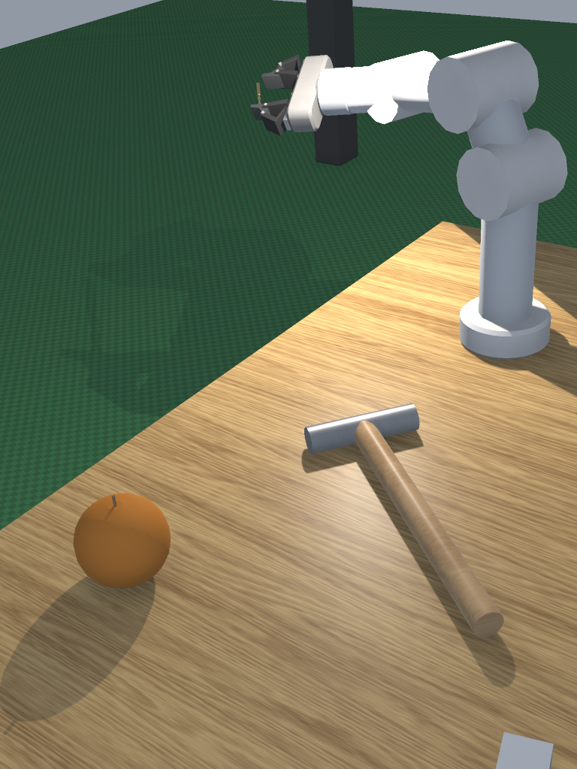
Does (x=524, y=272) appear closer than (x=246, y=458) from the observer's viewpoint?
No

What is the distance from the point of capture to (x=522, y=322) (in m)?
1.095

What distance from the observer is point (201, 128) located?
3952mm

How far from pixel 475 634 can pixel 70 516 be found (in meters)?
0.384

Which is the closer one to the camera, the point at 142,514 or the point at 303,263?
the point at 142,514

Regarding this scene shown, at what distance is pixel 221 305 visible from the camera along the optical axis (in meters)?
2.636

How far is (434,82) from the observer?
1.022 metres

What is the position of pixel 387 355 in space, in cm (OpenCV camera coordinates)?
(11.1, -3.2, 112.5)

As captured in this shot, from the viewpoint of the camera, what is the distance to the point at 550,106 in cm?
387.7

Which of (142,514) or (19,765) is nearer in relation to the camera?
(19,765)

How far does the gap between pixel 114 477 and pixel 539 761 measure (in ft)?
1.614

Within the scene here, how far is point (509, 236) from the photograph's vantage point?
1.042 metres

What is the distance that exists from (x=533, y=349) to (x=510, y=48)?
1.033ft

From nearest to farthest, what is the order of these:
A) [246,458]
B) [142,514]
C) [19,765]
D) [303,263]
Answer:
[19,765] < [142,514] < [246,458] < [303,263]

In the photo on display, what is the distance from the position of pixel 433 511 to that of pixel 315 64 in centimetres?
73.5

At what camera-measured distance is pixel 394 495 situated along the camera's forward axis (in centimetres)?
88.1

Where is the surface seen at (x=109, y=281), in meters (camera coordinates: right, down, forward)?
(-0.502, -0.289, 2.812)

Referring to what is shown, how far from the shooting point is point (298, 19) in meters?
5.507

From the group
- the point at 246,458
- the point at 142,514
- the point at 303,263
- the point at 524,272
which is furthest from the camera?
the point at 303,263

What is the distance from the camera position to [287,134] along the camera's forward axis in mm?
3811

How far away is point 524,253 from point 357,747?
571 millimetres

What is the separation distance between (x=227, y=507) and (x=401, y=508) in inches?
6.31

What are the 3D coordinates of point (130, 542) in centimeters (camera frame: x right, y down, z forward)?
(-12.5, 12.5, 79.1)
